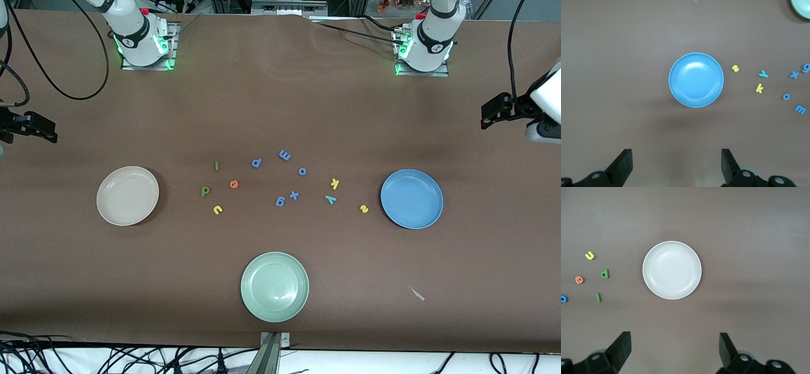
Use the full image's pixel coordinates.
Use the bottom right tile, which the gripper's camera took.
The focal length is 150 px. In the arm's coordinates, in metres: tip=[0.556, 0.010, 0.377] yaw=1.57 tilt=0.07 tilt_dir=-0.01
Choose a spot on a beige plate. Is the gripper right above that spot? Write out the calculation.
Beige plate: at (672, 270)
Going straight down, the gripper lands at: (682, 278)
Offset right in the picture ≈ -0.034 m
Offset up in the picture ≈ 0.029 m
Picture right, in the arm's axes = (cos(yaw), sin(yaw)) = (cos(1.57), sin(1.57)) = (0.001, 1.000)
Picture up, in the arm's axes = (-sin(yaw), cos(yaw)) = (-1.000, 0.001)
Move = offset right × picture right + offset up × picture up = -0.034 × (0.001, 1.000) + 0.029 × (-1.000, 0.001) = (-0.029, -0.034) m
Goal = tip + move = (0.556, 0.010) + (-0.029, -0.034) = (0.527, -0.024) m
Length of the move = √((-0.029)² + (-0.034)²) = 0.045 m
Lined up (within 0.02 m)? 0.045 ≥ 0.02, so no
